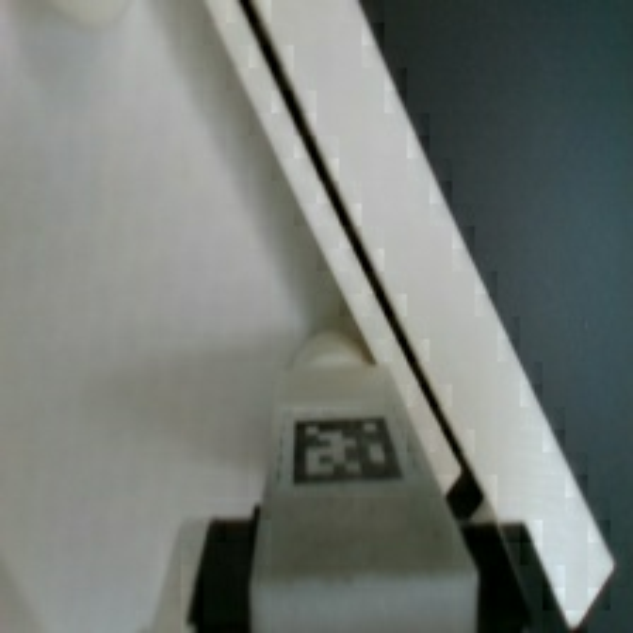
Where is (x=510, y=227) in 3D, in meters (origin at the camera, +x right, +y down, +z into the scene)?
(0.062, -0.015, 0.146)

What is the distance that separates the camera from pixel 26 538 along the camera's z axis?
5.99 inches

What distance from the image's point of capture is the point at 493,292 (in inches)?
5.80

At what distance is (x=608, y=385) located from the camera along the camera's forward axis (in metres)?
0.150

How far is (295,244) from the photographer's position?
14.3 cm

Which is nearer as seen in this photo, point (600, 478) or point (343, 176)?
point (343, 176)

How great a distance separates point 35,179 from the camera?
5.59 inches

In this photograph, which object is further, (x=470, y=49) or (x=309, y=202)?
(x=470, y=49)

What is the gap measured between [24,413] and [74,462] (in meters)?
0.019

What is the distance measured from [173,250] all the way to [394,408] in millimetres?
83

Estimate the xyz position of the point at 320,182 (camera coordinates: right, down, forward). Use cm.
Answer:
(0.0, -2.0, 12.0)

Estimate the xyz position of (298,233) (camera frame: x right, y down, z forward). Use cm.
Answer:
(-0.7, -1.4, 14.3)

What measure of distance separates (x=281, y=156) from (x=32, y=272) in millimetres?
88

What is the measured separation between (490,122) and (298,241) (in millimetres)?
65

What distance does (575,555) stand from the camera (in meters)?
0.124

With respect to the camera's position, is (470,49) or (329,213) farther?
(470,49)

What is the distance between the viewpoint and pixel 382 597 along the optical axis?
0.200ft

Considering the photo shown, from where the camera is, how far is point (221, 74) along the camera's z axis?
13.9 centimetres

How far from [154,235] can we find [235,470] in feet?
0.166

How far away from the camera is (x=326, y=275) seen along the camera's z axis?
0.144 metres

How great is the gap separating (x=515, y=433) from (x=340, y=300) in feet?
0.184
